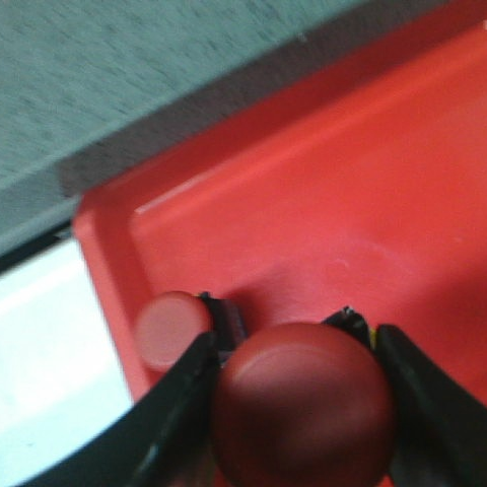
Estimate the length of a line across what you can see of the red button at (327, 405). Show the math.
True span ≈ 3.2 cm
Edges: (214, 405), (392, 405)
Span in the image = 392 − 214 = 178 px
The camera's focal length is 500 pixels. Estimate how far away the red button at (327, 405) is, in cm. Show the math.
Distance = focal length × true span / span in the image = 500 × 3.2 / 178 = 9.0 cm
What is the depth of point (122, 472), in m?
0.064
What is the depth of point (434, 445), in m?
0.071
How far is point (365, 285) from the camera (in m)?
0.305
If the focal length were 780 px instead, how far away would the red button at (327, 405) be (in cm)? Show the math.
Distance = focal length × true span / span in the image = 780 × 3.2 / 178 = 14.0 cm
